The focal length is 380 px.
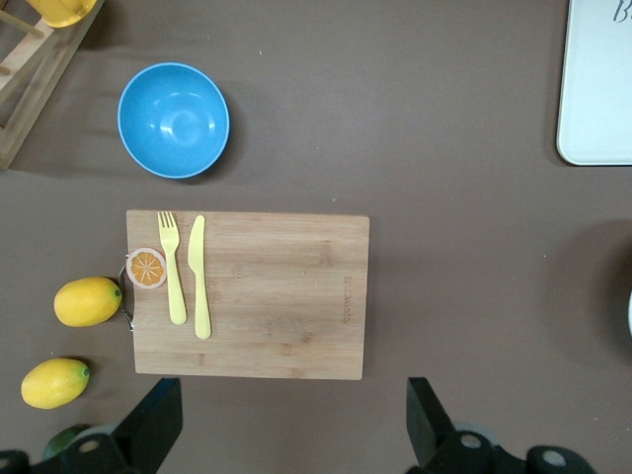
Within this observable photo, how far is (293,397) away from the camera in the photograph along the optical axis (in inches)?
22.71

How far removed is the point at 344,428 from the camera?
1.918 feet

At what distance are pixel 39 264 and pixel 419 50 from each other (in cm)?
60.6

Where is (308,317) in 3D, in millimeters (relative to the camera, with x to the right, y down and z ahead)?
(-15, 108, 545)

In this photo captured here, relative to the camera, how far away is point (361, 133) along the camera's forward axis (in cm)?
51.5

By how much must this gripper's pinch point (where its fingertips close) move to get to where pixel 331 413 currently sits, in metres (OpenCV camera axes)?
(0.029, 0.200, 0.416)

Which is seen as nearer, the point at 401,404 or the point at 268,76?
the point at 268,76

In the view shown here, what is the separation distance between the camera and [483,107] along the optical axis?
50.8 cm

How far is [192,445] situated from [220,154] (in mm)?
447

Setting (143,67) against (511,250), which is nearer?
(143,67)

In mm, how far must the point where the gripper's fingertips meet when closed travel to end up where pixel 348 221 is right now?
373

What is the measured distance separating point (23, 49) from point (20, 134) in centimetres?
11.6

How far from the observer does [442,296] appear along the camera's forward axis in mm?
550

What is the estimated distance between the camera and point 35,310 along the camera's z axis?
0.56m

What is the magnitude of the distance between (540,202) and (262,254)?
393mm

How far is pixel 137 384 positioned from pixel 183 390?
0.07m

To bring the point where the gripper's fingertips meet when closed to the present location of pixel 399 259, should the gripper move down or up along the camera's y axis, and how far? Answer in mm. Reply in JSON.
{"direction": "up", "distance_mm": 37}

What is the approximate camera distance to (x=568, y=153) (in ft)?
1.68

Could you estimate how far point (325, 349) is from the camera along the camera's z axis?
0.55 metres

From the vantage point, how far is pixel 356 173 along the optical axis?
20.59 inches

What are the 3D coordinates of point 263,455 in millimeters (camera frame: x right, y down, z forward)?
(-87, 335, 594)

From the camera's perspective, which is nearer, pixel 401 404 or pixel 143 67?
pixel 143 67

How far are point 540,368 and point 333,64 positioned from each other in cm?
53.0

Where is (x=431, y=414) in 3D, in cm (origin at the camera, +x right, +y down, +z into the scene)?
(3.5, 5.5, 12.0)

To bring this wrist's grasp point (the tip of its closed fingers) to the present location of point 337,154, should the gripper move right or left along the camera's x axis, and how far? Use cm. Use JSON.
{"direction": "right", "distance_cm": 3.5}
